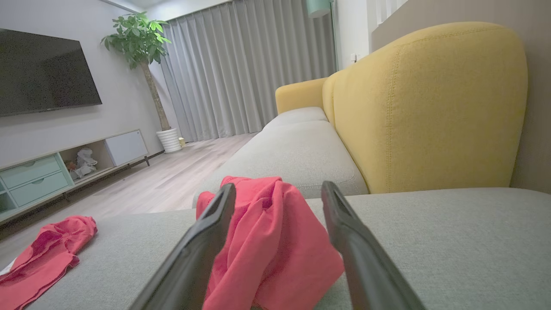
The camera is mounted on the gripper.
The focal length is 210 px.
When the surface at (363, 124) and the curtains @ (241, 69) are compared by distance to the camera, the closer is the surface at (363, 124).
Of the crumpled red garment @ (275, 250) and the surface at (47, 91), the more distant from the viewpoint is the surface at (47, 91).
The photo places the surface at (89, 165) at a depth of 225 cm.
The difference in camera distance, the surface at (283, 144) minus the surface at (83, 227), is 53 cm.
